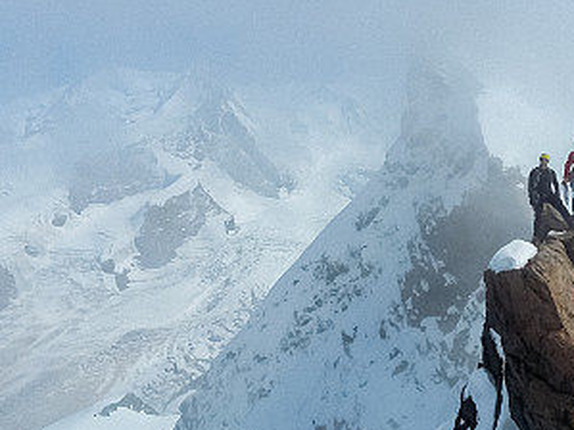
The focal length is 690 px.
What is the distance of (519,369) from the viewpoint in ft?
51.3

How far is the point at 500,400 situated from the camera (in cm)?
1756

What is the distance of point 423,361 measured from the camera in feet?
191

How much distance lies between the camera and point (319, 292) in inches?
2935

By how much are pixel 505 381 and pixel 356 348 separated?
1959 inches

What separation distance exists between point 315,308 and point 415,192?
16.3 m

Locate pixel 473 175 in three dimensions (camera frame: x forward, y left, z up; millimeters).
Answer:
(62125, -16979, 3614)

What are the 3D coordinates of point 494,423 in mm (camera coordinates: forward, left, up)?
(17349, -5431, -5485)

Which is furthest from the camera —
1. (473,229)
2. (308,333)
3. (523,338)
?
(308,333)

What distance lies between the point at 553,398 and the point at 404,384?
4523 centimetres

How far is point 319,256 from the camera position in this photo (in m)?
78.1

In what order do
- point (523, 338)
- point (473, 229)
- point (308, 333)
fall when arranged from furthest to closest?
point (308, 333), point (473, 229), point (523, 338)

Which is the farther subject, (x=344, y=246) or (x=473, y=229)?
(x=344, y=246)

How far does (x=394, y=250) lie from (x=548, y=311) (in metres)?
53.8

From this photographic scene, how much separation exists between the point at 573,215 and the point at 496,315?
6265 millimetres

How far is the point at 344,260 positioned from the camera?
2924 inches

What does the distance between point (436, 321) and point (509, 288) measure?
4518 centimetres

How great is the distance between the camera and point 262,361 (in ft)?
243

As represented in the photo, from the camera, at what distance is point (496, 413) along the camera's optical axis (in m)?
17.5

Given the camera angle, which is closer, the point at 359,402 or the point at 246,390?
the point at 359,402

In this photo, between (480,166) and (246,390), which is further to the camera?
(246,390)

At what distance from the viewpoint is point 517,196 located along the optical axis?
57579mm

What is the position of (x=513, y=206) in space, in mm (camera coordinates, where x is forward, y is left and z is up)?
(57494, -19311, 784)
